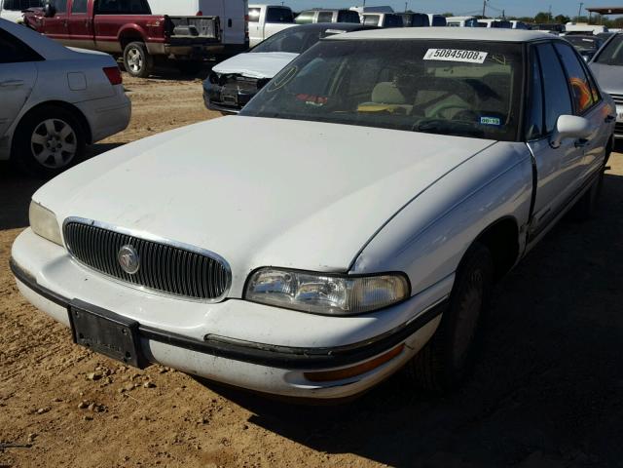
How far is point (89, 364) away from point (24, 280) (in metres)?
0.60

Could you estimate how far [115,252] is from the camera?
258 centimetres

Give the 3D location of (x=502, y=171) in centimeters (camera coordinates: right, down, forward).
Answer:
(88, -29, 301)

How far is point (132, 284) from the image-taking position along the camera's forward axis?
2557 millimetres

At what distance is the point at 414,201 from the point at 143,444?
146cm

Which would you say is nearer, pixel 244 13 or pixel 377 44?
pixel 377 44

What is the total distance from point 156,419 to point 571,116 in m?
2.62

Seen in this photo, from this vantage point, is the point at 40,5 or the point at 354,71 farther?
the point at 40,5

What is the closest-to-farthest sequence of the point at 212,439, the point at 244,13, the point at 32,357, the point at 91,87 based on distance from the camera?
the point at 212,439, the point at 32,357, the point at 91,87, the point at 244,13

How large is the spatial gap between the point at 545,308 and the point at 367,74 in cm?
175

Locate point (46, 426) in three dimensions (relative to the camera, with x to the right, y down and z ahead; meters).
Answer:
(-1.11, 0.81, 2.74)

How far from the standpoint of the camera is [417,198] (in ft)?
8.38

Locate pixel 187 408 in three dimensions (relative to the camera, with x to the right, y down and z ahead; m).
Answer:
(-0.55, 0.77, 2.90)

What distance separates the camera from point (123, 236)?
8.38ft

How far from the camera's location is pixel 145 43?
14.9 metres

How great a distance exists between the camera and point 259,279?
2311 mm

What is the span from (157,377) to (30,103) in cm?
396

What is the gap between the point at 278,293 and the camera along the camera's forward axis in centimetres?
230

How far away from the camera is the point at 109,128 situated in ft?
22.2

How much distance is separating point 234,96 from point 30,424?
6.65m

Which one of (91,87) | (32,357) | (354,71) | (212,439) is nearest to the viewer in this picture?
(212,439)

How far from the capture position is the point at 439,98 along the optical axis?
3518mm

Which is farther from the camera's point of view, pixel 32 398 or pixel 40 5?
pixel 40 5
